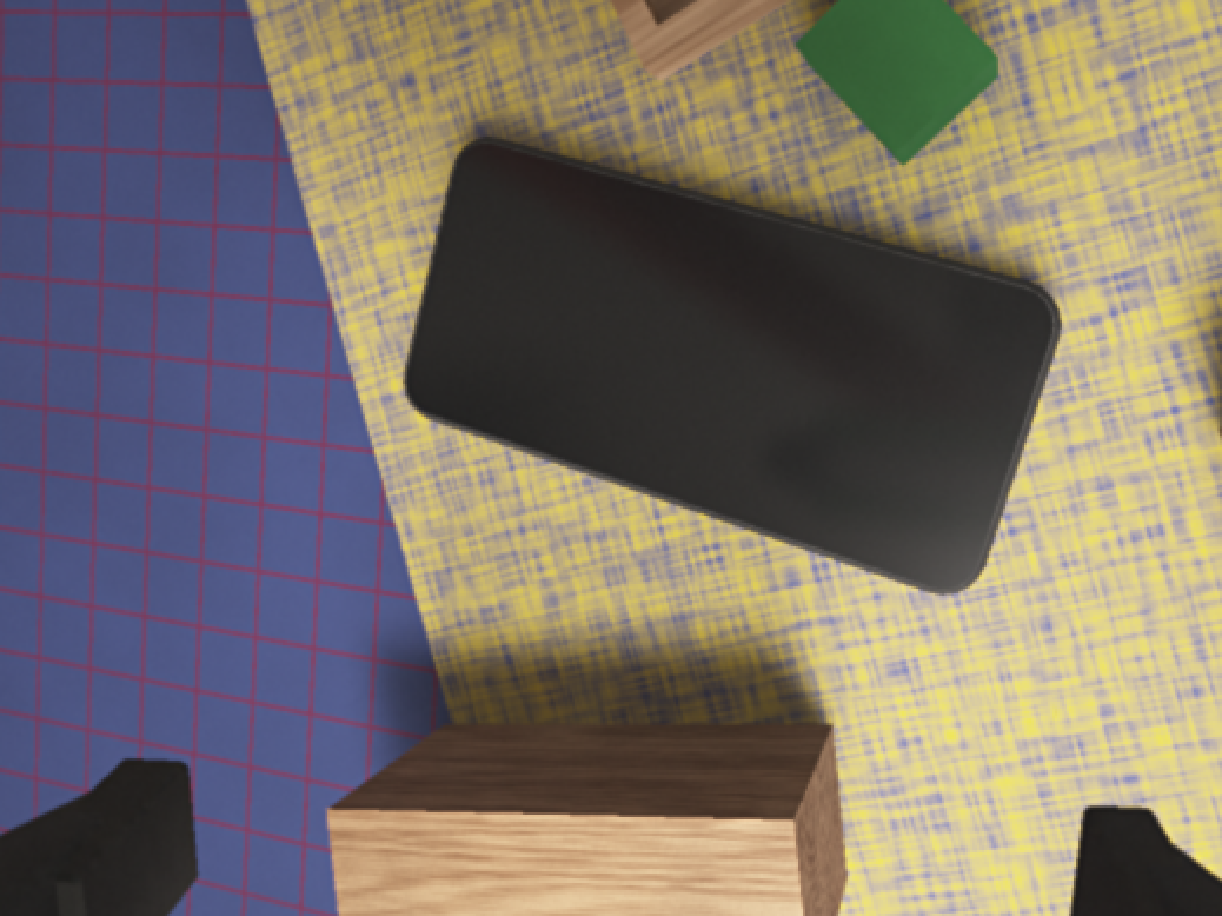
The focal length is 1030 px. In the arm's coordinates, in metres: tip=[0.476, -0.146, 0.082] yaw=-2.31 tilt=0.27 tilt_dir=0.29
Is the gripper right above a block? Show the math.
Block: pixel (594, 846)
Going straight down, the gripper lands at: (835, 552)
Gap right in the image ≈ -0.042 m
Gap up in the image ≈ -0.059 m
Image right, in the arm's axes = (cos(yaw), sin(yaw)) = (cos(-2.31), sin(-2.31)) = (-0.674, -0.739)
Image up, in the arm's axes = (-sin(yaw), cos(yaw)) = (0.739, -0.674)
Move = gap right × image right + gap up × image up = -0.042 × (-0.674, -0.739) + (-0.059) × (0.739, -0.674) = (-0.015, 0.071) m
Target = tip + move = (0.476, -0.146) + (-0.015, 0.071) = (0.461, -0.075) m
Length of the move = √((-0.015)² + 0.071²) = 0.073 m
Lined up (within 0.02 m)? 0.073 ≥ 0.02, so no
